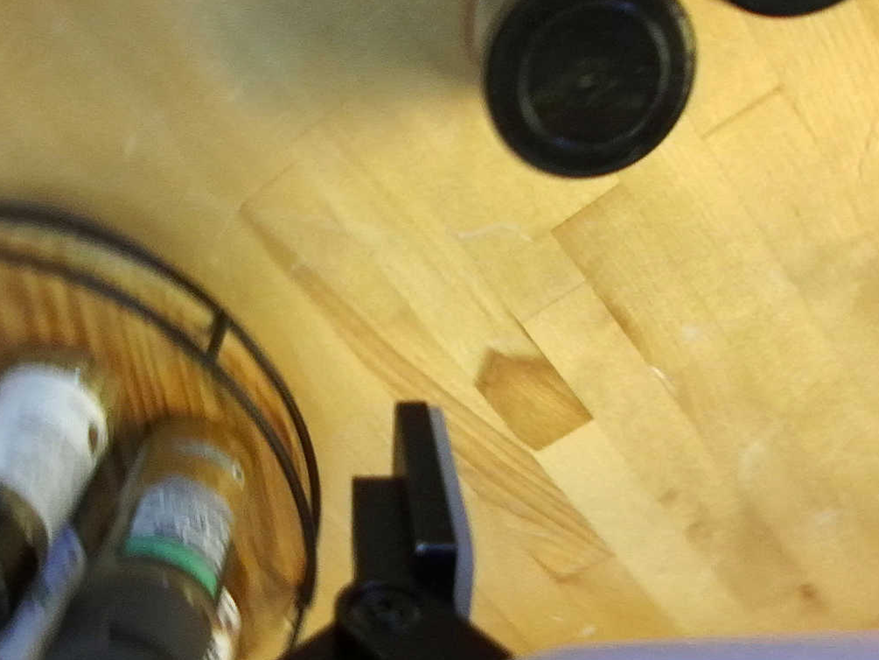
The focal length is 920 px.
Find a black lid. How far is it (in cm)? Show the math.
Position in the image: (590, 54)
Edge pixels: (494, 119), (687, 23)
Size in pixels = √((687 − 494)² + (119 − 23)²) = 216 px
Physical size ≈ 4.4 cm
Depth = focal length × physical size ÷ size in pixels = 920 × 4.4 ÷ 216 = 18.7 cm
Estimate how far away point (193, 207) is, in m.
0.331
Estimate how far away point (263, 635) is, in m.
0.390
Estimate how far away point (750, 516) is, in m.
0.370
